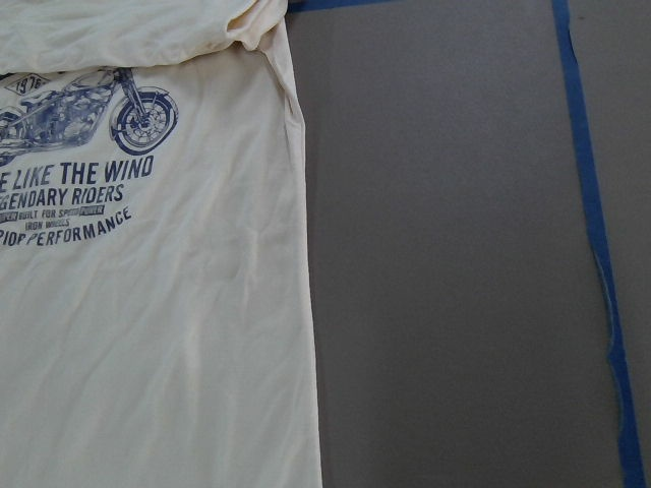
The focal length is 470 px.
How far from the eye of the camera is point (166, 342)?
0.28m

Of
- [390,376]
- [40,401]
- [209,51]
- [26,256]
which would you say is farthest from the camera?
[209,51]

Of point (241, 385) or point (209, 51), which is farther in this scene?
point (209, 51)

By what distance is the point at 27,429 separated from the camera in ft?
0.92

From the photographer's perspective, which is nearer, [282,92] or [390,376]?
[390,376]

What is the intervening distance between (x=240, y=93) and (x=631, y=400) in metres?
0.30

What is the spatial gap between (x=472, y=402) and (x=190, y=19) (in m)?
0.33

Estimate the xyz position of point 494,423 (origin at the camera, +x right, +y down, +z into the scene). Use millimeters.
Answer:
(87, 94, 244)

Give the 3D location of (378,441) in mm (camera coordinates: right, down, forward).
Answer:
(28, 106, 250)

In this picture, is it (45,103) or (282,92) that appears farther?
(45,103)

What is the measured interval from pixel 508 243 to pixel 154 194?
23.0 centimetres

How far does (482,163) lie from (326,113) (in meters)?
0.11

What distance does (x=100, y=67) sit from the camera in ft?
1.20

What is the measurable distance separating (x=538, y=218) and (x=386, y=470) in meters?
0.17

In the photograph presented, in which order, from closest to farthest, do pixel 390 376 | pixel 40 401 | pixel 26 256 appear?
1. pixel 390 376
2. pixel 40 401
3. pixel 26 256

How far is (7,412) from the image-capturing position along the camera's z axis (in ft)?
0.94

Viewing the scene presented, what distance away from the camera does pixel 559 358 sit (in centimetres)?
24.9

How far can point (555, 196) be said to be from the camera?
0.907ft

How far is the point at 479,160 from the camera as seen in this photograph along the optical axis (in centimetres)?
29.1

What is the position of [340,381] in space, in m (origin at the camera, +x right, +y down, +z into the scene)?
(0.008, 0.078, 0.263)

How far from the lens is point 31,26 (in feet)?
1.22

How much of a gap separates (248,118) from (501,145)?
0.17 metres

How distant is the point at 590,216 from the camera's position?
26.9 cm
